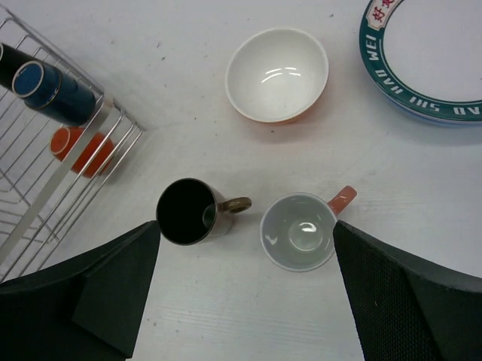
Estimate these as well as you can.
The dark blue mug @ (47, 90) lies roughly 35.4 centimetres from the fingertips.
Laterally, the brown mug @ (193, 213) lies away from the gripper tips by 6.2 centimetres to the left.
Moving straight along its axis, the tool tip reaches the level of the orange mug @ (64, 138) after 19.1 centimetres.
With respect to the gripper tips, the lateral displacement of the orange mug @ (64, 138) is 22.2 centimetres to the left.
